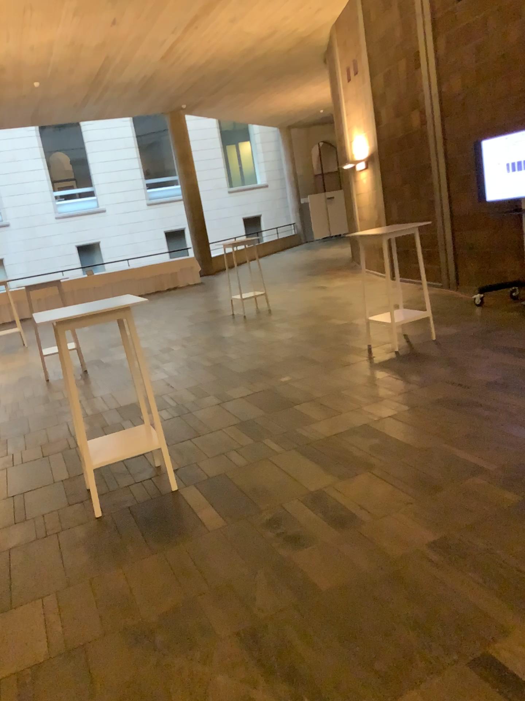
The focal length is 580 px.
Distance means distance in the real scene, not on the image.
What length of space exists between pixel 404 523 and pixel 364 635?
745 millimetres

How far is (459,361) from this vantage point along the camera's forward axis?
4.93 metres

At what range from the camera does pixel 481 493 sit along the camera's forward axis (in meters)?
2.87

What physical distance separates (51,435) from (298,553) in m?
2.84

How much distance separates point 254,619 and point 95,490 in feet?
5.68

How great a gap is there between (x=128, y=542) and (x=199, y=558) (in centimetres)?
47

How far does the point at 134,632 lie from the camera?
230 cm

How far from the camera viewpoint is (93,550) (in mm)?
2973

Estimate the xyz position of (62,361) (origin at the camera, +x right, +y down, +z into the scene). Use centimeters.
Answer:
(-111, 10, 325)

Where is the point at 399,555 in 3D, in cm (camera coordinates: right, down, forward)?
(59, 92, 249)

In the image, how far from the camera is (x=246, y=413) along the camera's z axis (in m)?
4.61

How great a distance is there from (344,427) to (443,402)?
0.75 m

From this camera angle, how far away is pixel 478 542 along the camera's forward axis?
2490 millimetres

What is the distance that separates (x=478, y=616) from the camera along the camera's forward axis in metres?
2.08

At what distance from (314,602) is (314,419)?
79.9 inches

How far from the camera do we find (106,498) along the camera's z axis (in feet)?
11.7

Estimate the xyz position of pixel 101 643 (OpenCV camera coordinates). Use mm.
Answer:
(-628, 1178, 2275)

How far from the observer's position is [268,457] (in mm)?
3752
